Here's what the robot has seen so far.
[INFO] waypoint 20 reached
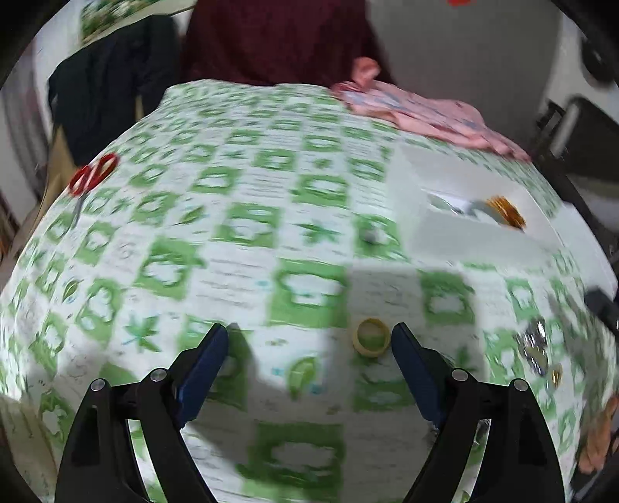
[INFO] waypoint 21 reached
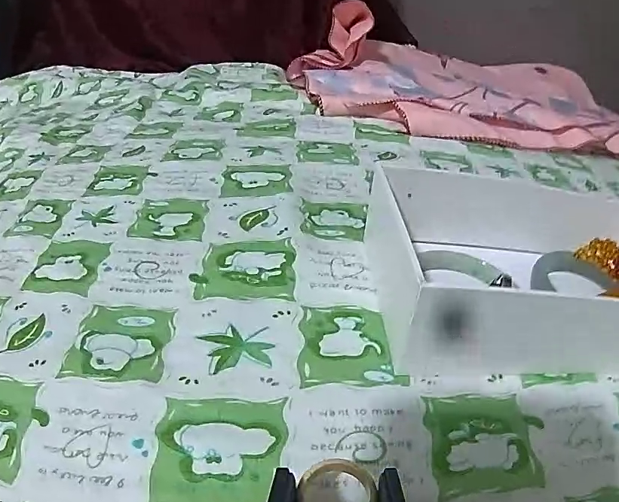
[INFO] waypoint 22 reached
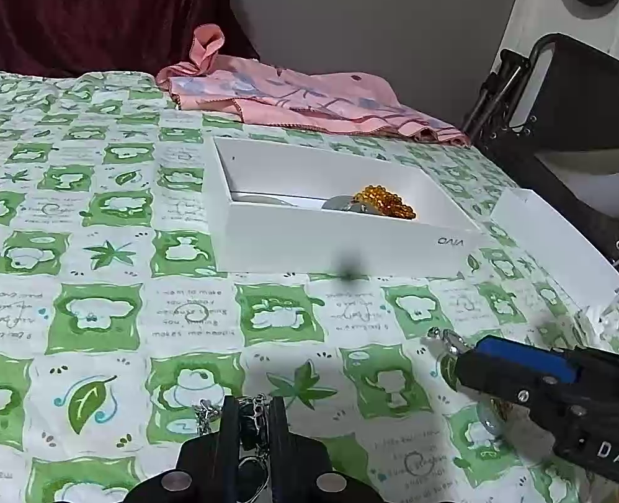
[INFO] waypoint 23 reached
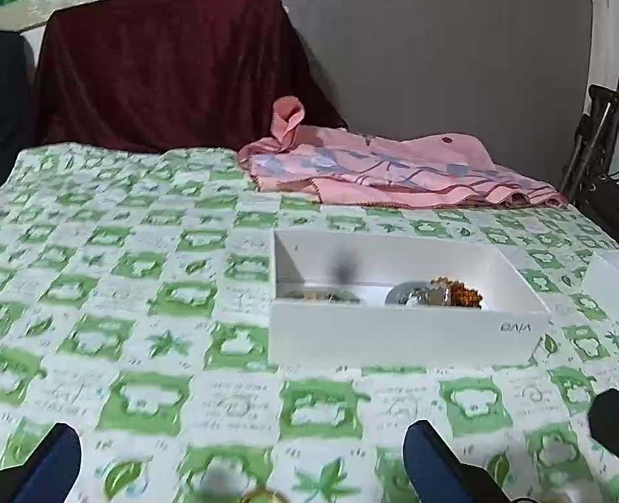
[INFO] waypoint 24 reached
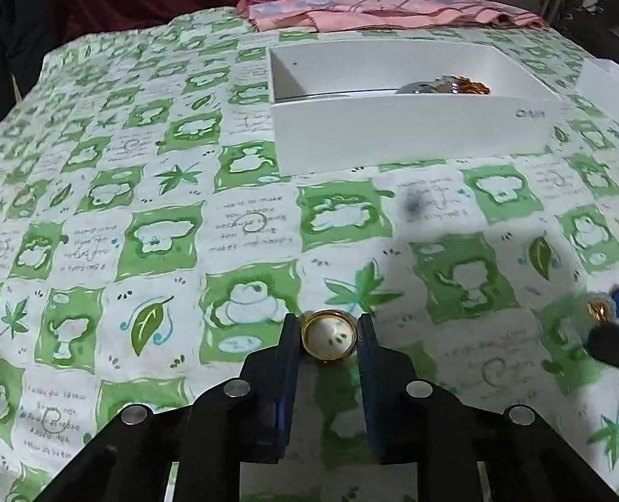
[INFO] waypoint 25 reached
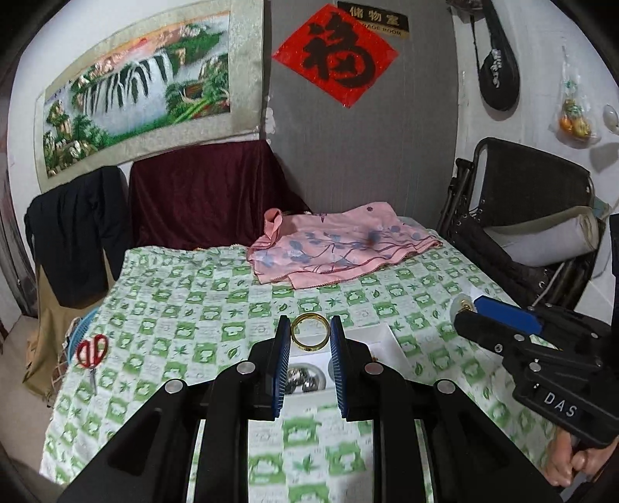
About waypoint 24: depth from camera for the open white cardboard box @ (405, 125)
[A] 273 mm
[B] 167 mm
B
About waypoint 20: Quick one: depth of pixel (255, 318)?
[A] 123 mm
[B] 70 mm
A
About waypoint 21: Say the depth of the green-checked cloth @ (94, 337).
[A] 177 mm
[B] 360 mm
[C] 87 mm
A
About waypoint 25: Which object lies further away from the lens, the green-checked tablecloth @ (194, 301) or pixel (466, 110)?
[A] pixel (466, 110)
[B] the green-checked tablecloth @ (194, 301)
A
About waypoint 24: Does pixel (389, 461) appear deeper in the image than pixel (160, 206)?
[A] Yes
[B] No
B
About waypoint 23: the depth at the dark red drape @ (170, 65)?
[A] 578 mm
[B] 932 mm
A
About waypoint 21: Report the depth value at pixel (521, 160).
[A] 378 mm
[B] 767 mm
A
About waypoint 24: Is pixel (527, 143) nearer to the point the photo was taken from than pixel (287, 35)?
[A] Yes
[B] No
A
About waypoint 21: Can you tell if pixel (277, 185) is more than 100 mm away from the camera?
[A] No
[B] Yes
B
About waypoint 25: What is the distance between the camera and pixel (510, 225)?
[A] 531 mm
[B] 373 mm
A
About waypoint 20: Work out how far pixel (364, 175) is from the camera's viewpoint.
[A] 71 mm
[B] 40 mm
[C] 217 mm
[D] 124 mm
C
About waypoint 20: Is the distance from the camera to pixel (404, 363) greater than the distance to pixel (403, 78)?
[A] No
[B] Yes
A
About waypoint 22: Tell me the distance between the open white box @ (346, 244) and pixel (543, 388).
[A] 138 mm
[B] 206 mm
A
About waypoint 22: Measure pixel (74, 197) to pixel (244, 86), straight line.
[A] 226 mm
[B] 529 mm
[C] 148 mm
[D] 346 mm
D
